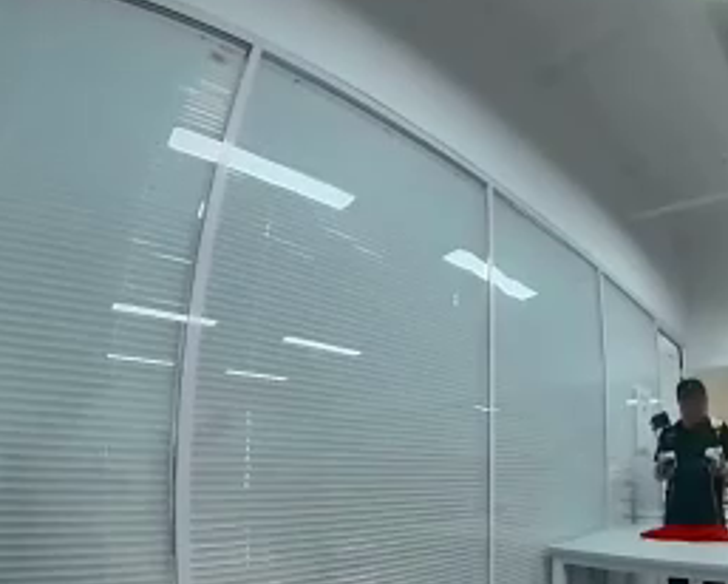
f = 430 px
**Question:** What is the distance between the camera and point (x=262, y=100)? (in m)
**Answer:** 1.34 meters

**Question:** Say the depth of point (x=253, y=474). (in m)
**Answer:** 0.98 meters

**Question:** Does point (x=701, y=171) lie farther from the camera than point (x=83, y=432)? (Y/N)
**Answer:** Y

**Question:** distance from camera to point (x=386, y=199)? (in m)
**Answer:** 1.51 meters

**Question:** How far back from the lens is point (x=375, y=180)? (in m)
**Answer:** 1.50 meters

**Question:** Checking: how far is point (x=423, y=146) from my camera right now? (in m)
**Answer:** 1.72 meters

